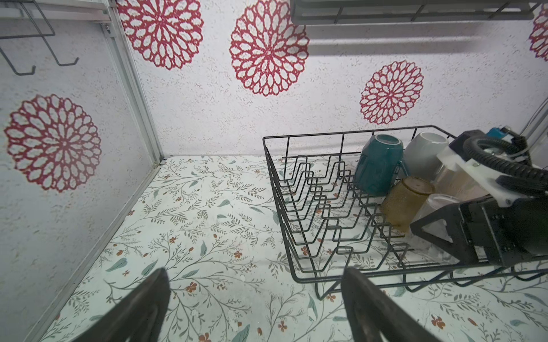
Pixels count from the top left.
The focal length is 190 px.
Input: How much distance separates the camera from the dish rack?
Output: Around 38.2 cm.
Input: How far does the teal mug extend at its longest?
Output: Best guess, 12.6 cm.
Input: what depth is the teal mug at
Output: That's 38.2 cm.
